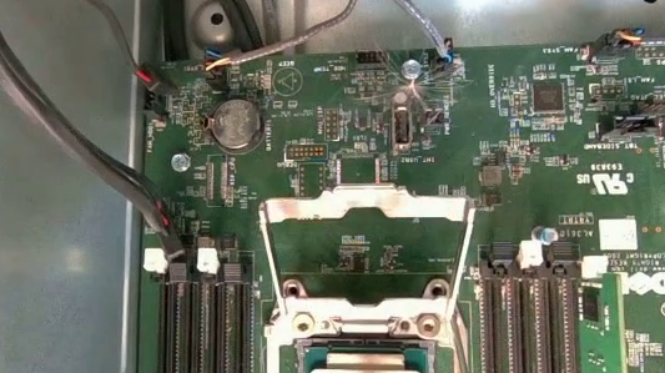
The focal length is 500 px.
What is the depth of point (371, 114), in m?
0.198
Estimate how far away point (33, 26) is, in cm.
14.1
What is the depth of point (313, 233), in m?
0.196
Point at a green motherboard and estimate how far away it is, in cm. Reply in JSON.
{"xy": [554, 155], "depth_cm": 18.9}
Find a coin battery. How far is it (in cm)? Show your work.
Location: (238, 124)
Edges: (207, 126), (263, 126)
Size in the image = 263 − 207 = 56 px
Actual size ≈ 2.3 cm
Distance from the camera = focal length × actual size ÷ size in the image = 500 × 2.3 ÷ 56 = 20.5 cm
